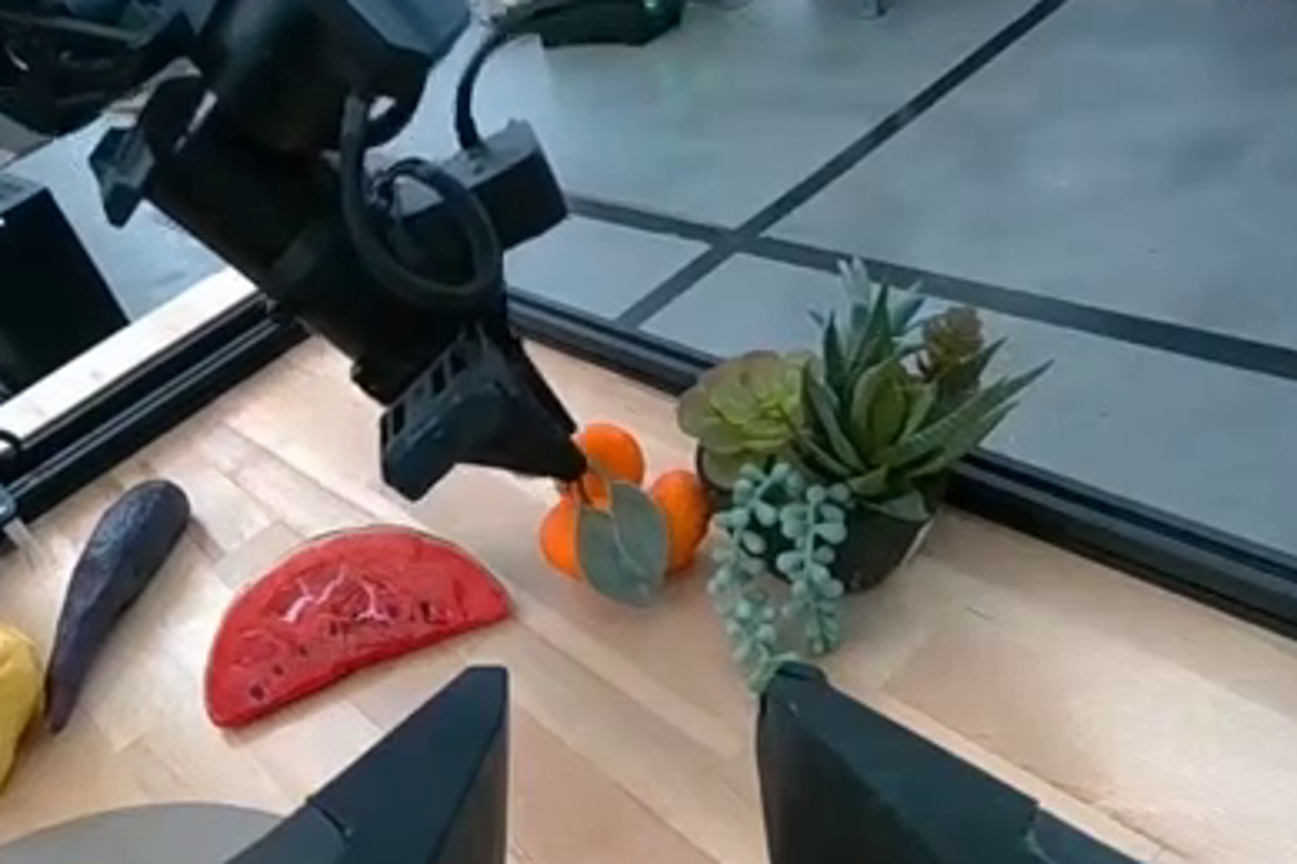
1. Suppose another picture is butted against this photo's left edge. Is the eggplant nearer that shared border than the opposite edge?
yes
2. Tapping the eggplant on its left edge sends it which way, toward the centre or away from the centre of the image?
toward the centre
